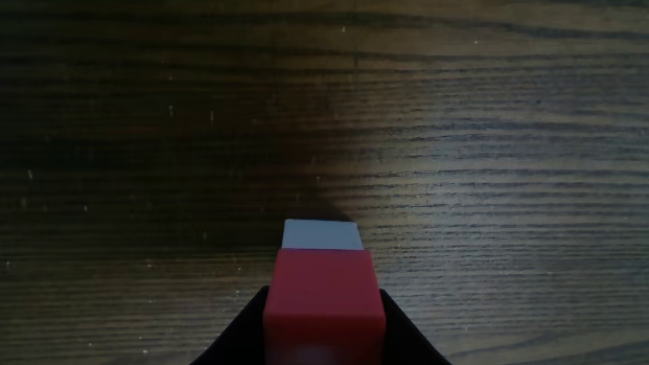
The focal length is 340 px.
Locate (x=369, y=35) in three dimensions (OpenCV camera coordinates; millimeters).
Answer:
(14, -46, 106)

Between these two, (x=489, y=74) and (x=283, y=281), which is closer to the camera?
(x=283, y=281)

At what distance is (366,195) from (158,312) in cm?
9.4

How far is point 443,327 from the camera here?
0.465ft

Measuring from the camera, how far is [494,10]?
10.6cm

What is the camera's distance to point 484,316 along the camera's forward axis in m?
0.14

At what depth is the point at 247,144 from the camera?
11.4 centimetres

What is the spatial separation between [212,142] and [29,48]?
0.06 meters

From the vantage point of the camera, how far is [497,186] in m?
0.12

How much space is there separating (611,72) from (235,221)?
13.8cm

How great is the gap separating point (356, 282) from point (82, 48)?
0.355 ft

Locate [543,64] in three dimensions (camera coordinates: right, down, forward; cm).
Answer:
(7.2, -3.9, 11.2)

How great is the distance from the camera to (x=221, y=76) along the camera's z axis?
10.8cm

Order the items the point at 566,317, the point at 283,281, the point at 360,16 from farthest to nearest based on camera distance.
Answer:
the point at 566,317 → the point at 360,16 → the point at 283,281

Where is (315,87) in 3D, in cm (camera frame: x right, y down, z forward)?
(-0.3, -3.1, 11.0)

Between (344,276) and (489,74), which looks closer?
(344,276)

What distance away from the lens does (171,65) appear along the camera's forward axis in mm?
106

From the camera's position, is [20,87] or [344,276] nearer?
[344,276]

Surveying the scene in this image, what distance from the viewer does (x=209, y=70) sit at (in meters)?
0.11

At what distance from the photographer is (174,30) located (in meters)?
0.10

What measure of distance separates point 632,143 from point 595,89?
1.03 inches

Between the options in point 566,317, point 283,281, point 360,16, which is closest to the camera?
point 283,281

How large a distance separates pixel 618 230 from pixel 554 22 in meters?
0.08
